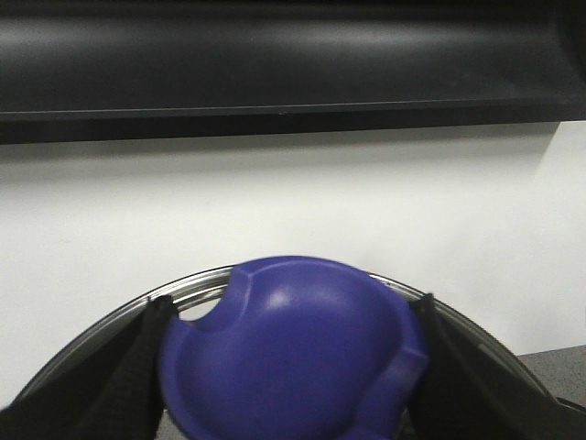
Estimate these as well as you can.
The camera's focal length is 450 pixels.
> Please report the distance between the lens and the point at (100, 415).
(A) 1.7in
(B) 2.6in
B
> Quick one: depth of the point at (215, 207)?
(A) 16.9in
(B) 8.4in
A
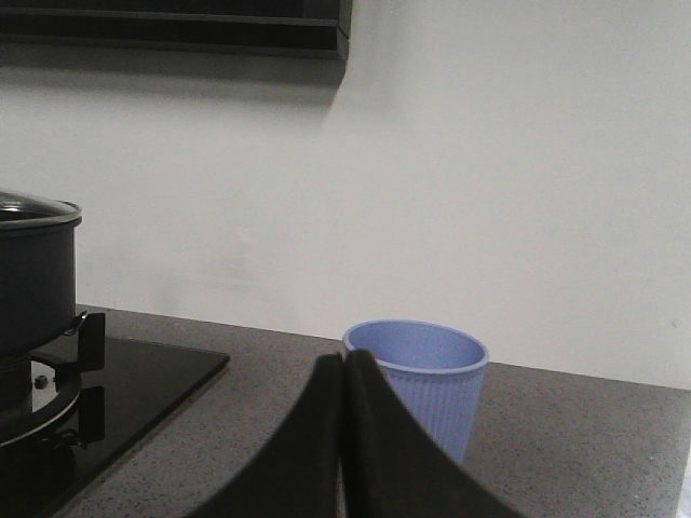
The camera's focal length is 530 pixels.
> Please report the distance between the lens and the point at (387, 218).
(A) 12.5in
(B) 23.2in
B
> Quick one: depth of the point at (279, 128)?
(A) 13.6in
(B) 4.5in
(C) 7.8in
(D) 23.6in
D
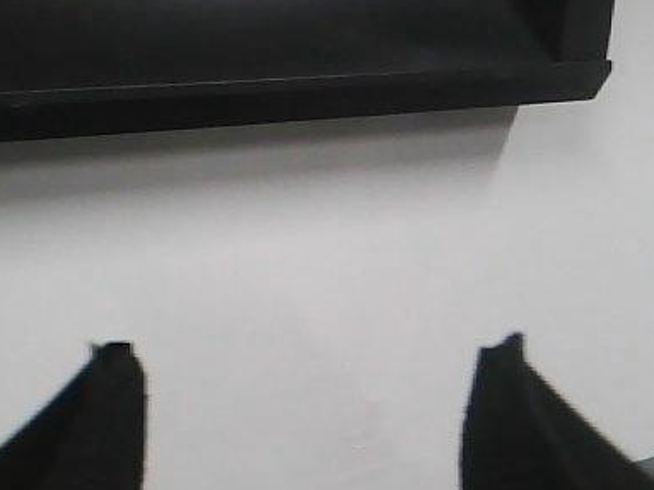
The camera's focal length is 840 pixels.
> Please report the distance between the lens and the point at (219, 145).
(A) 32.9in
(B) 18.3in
B
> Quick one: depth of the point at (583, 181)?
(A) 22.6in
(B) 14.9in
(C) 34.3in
A
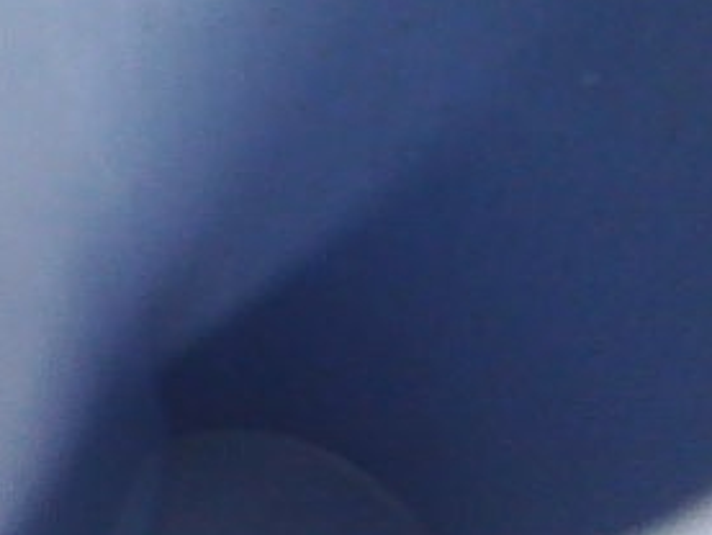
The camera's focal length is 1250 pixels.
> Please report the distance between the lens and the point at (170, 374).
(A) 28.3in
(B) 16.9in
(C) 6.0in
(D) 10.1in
C
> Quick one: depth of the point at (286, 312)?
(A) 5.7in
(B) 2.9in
A
